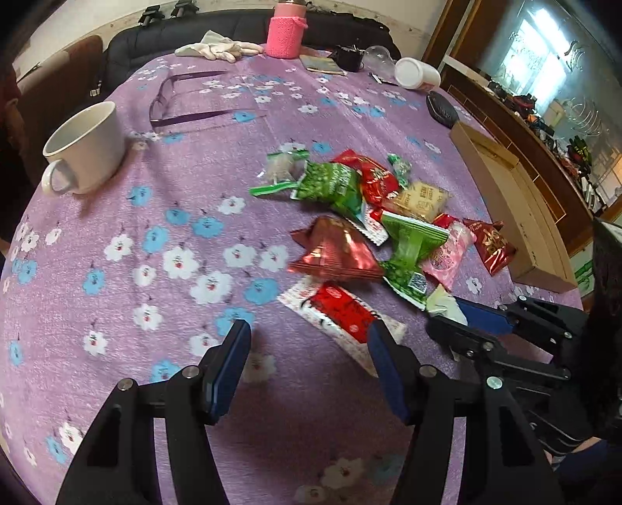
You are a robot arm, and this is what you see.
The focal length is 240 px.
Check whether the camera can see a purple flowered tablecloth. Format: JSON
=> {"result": true}
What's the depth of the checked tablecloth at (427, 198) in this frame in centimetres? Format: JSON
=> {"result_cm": null}
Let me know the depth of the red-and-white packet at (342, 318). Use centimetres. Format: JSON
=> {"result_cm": 13.3}
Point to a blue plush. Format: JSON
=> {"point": null}
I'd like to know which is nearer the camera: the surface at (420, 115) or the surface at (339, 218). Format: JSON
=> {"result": "surface at (339, 218)"}
